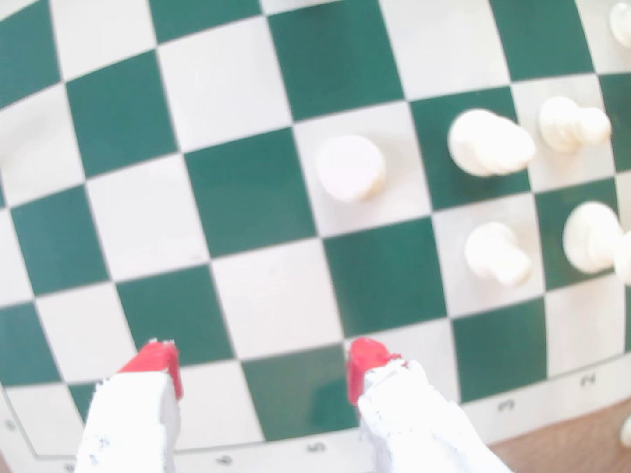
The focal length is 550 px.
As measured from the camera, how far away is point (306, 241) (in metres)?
0.173

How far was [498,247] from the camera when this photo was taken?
0.160 meters

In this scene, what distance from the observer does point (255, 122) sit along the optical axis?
6.52 inches

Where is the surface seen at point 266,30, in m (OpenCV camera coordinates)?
(-0.015, -0.065, 0.159)

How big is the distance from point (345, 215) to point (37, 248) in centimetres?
11.1

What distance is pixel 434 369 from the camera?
0.595 feet

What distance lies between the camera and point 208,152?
0.168 meters

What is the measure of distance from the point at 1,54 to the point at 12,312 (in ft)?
0.334

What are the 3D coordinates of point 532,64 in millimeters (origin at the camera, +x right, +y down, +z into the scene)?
(73, -58, 159)

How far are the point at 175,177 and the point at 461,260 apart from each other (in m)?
0.097

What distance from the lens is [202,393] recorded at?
0.185m

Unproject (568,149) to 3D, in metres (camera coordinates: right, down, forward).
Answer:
(0.085, -0.030, 0.160)

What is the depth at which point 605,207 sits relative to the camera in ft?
0.537

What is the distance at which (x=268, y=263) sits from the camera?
175 mm

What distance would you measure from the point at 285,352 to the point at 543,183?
0.105 metres

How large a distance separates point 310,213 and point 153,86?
2.61 inches

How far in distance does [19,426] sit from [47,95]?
0.466ft

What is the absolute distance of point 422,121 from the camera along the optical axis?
0.540 feet
